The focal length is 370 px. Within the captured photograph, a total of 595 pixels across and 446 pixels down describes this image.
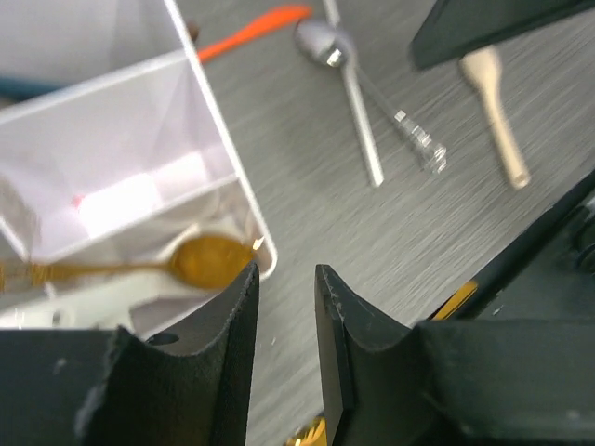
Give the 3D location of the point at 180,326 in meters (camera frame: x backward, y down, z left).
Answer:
(-0.083, 0.023, 0.027)

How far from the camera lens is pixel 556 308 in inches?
11.55

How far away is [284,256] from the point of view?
258 mm

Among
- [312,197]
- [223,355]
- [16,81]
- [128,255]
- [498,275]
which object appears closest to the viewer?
[223,355]

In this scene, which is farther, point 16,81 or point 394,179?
point 394,179

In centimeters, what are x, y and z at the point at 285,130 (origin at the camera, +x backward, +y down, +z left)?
(-27.2, -7.0, 0.9)

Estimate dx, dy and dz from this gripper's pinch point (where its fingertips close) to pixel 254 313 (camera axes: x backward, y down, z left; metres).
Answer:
(0.024, 0.012, 0.012)

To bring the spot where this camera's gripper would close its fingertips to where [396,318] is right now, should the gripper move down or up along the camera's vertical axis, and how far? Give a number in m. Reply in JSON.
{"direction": "down", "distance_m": 0.050}

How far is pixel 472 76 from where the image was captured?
308 mm

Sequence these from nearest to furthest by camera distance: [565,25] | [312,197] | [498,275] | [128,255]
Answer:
[128,255], [312,197], [498,275], [565,25]

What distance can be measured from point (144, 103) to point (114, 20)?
0.150ft

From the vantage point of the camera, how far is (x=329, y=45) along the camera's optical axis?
28.4 cm

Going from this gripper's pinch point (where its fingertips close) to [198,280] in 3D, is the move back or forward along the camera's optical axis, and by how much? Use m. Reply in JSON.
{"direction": "forward", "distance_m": 0.062}

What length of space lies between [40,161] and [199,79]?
0.086 m

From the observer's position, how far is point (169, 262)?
202 millimetres

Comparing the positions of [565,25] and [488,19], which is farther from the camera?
[565,25]

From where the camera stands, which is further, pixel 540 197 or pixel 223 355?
pixel 540 197

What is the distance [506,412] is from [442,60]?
16.8 centimetres

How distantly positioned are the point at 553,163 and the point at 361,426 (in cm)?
34.0

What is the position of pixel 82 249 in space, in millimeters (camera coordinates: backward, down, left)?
(-151, 10, 90)

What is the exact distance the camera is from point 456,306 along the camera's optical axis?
0.284 metres

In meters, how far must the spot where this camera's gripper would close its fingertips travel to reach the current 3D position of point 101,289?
0.084

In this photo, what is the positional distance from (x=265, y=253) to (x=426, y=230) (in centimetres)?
14.6

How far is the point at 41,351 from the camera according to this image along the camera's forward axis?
0.033 meters

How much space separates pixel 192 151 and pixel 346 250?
0.422 feet

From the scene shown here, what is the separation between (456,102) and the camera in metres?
0.306

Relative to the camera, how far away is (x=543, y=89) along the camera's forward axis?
0.327m
